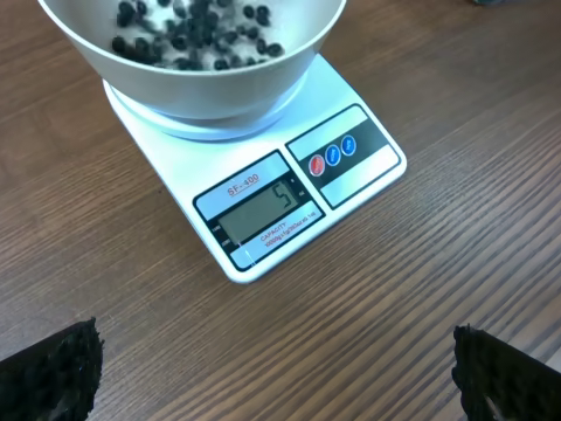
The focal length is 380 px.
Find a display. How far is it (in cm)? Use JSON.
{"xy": [255, 215], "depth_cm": 23.9}
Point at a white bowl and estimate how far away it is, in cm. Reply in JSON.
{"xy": [208, 95], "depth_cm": 18.8}
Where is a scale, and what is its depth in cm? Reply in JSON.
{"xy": [268, 173], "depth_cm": 24.9}
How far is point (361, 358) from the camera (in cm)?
23.6
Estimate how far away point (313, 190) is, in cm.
25.2
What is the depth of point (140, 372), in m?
0.218
